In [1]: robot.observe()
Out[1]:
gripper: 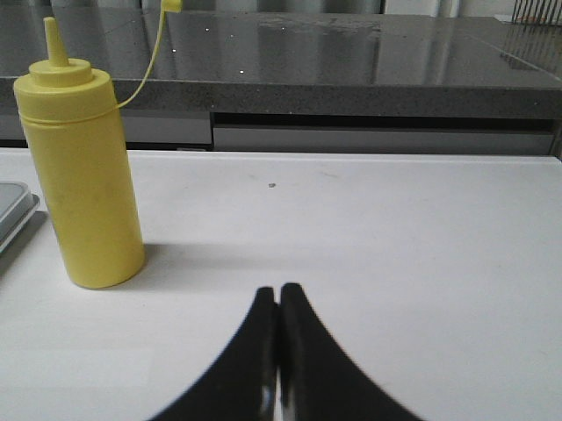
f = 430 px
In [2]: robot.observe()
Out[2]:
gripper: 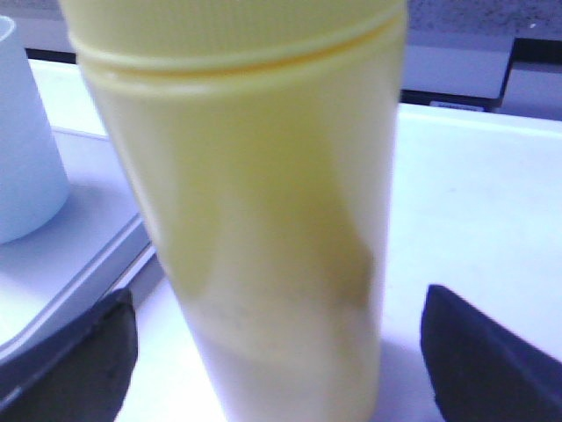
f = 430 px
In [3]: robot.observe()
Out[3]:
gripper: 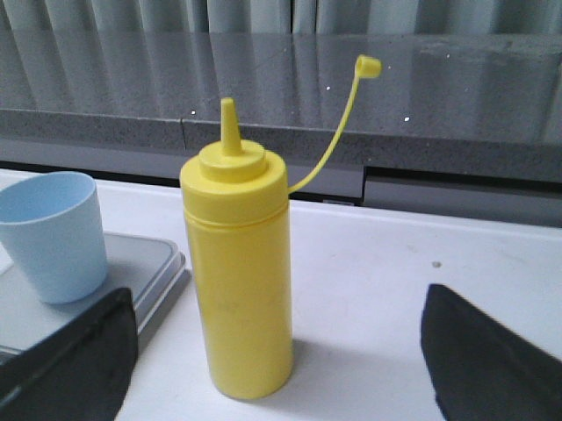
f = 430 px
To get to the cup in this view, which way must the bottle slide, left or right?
left
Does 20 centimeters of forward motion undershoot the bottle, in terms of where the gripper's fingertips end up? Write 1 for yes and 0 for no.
0
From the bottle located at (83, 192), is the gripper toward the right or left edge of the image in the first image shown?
right
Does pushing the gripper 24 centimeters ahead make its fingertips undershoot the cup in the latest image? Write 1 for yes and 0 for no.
0
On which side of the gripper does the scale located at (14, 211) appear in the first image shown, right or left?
left
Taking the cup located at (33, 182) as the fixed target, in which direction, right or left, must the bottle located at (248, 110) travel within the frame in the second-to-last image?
left
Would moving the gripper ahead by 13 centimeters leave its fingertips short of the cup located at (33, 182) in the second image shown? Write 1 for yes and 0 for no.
0
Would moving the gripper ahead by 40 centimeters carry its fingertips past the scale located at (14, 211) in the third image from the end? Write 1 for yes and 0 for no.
1
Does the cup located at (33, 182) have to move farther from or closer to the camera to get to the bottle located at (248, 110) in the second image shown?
closer
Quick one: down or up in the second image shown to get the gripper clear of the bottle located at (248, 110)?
down
